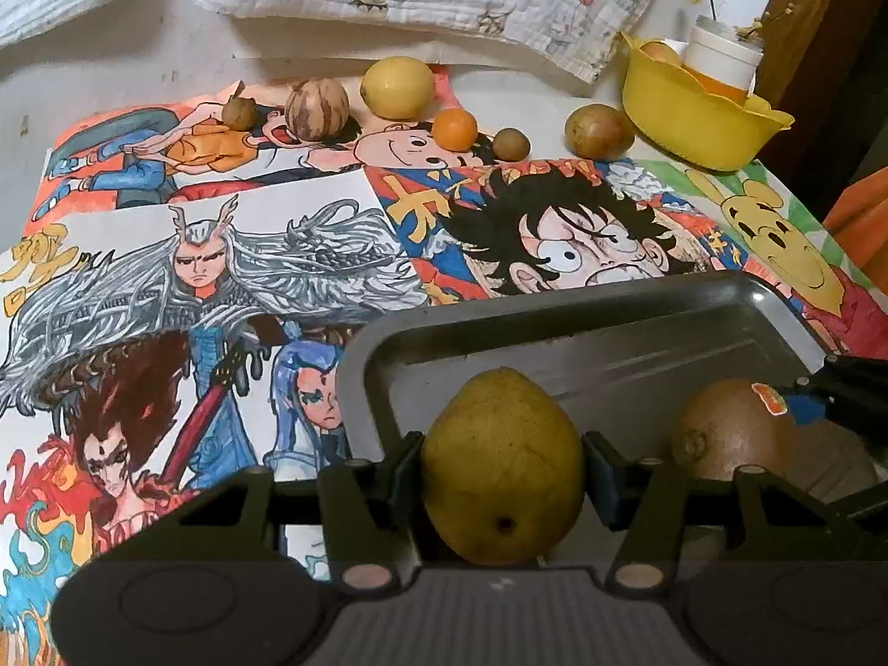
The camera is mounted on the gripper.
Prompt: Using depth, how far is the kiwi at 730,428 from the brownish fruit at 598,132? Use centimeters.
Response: I get 29 cm.

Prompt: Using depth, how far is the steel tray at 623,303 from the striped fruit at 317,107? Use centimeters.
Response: I get 24 cm.

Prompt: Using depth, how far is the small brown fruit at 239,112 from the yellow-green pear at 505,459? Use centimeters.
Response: I get 32 cm.

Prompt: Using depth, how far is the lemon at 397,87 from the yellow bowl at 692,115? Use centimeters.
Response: I get 29 cm.

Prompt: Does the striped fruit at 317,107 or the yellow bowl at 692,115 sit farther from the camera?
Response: The yellow bowl lies farther out.

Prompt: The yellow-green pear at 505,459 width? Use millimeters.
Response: Around 52 mm, I'd say.

